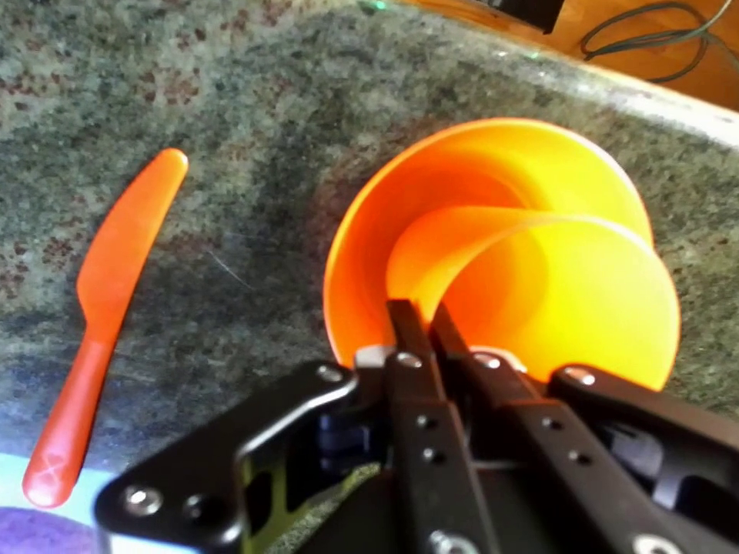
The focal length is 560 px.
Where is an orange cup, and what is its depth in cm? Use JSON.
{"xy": [583, 300], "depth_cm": 20.5}
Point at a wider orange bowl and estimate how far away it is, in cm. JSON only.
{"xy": [362, 254], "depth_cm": 22.9}
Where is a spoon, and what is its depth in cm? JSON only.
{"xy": [110, 308], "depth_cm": 23.7}
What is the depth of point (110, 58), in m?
0.212
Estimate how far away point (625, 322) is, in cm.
18.6
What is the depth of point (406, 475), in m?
0.083
